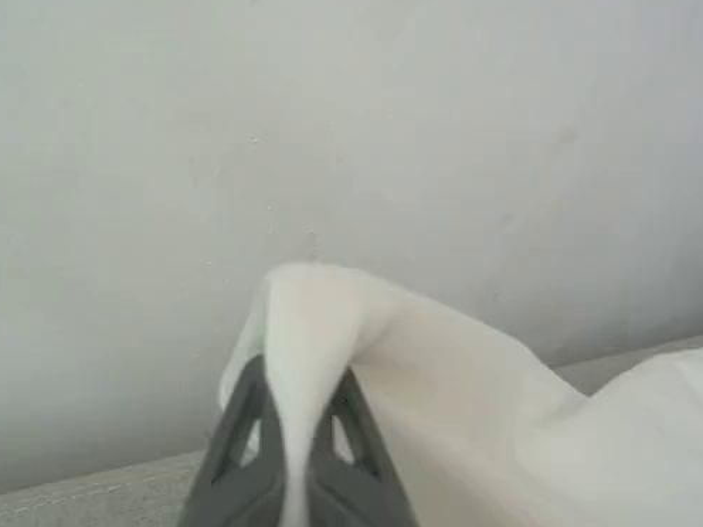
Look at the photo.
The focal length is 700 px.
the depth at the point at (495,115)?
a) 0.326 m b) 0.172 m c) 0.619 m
a)
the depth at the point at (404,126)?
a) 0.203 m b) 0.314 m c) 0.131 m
b)
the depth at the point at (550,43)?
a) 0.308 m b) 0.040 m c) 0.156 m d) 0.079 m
a)
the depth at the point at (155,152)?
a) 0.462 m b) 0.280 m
b)
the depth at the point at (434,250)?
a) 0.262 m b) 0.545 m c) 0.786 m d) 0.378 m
d)
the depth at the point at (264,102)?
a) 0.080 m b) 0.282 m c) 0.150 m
b)
